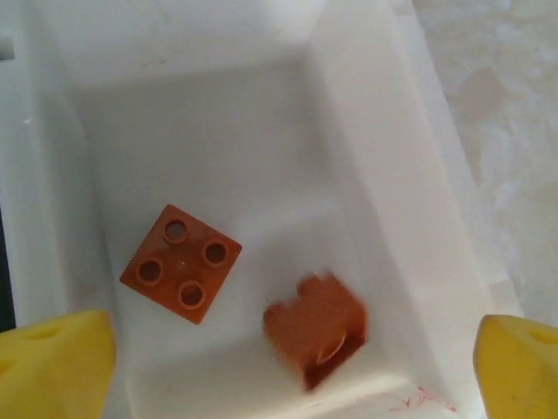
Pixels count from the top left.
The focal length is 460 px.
**What distance separates the orange-brown lego at column 180, row 265 from the camera?**
16.1cm

**What distance separates the white tray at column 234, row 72 from the camera?**
20.3cm

**does the gripper's pointing line pass within 1cm of the white tray**
no

